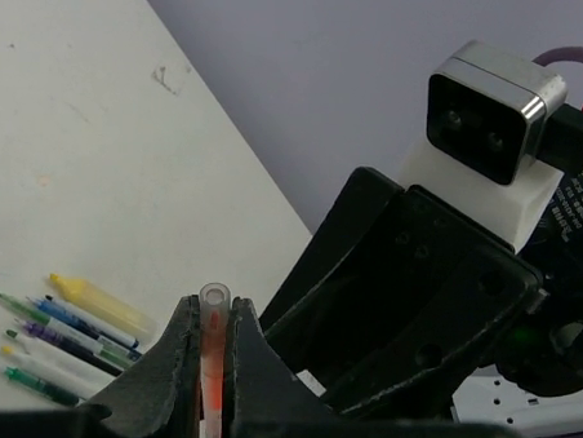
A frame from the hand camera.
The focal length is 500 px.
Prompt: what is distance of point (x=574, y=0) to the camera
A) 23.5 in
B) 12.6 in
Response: A

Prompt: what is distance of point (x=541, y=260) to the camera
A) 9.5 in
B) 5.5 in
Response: A

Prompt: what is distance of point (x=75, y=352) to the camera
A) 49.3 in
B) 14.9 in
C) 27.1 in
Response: B

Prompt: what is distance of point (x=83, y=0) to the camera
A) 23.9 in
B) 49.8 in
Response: A

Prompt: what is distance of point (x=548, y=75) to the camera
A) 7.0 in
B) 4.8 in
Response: A

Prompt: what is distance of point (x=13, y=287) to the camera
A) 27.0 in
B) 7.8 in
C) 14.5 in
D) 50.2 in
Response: C

